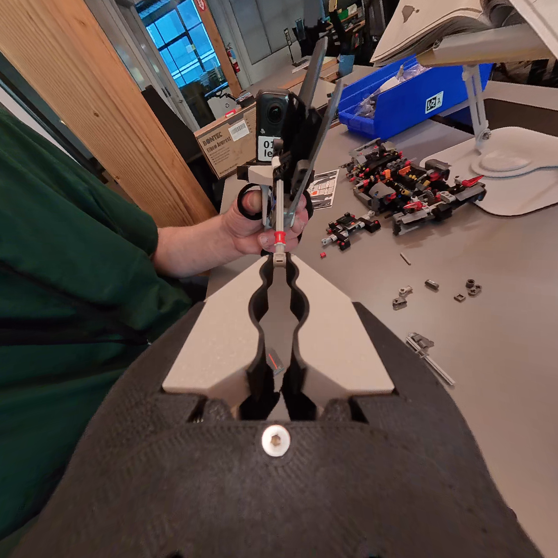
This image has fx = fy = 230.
Depth estimate for pixel x=50, y=162, please. Give it in inches.
Answer:
12.0 inches
What is the direct line distance between the grey table at x=452, y=256 and the sticker sheet at x=323, y=190? Give it in inches.
Answer:
12.4 inches
closest to cam between the sticker sheet at x=323, y=190 and the cardboard box at x=226, y=141?
Answer:
the sticker sheet
